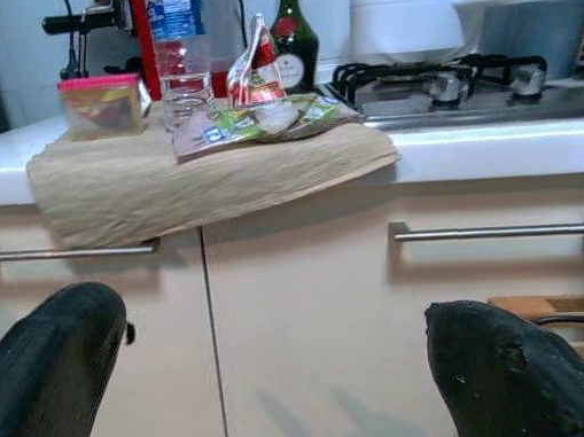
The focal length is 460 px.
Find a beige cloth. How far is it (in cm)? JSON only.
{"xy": [121, 192], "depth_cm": 40.6}
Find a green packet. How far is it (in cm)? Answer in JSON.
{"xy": [295, 117], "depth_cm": 41.1}
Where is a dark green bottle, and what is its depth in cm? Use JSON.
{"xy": [297, 43], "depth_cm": 72.9}
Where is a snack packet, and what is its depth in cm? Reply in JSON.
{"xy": [254, 77], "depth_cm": 50.4}
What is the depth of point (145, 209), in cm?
40.8
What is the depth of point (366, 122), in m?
0.432
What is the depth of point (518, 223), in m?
0.413
